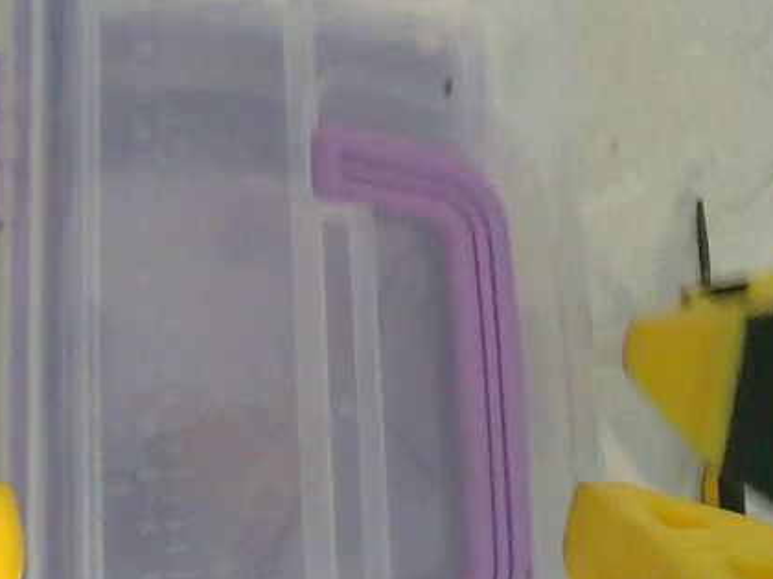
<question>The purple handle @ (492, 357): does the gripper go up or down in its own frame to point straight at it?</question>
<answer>Down</answer>
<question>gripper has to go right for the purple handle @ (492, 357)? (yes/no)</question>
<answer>Yes</answer>
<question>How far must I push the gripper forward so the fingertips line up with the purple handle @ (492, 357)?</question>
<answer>About 8.7 centimetres</answer>
